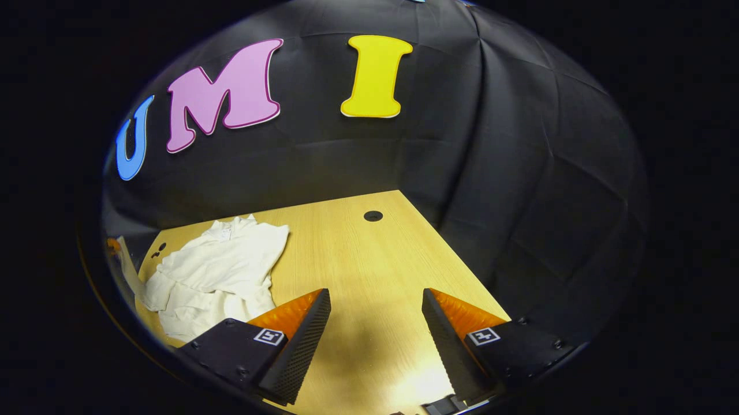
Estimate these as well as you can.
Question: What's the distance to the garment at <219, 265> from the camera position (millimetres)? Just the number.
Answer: 342

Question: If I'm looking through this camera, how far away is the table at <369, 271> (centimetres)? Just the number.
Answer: 37.6

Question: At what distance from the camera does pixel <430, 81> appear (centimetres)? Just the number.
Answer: 42.6

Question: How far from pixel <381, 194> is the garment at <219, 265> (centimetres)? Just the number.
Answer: 60.8

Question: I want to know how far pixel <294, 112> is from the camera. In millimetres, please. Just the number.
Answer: 386

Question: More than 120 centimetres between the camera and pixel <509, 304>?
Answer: no

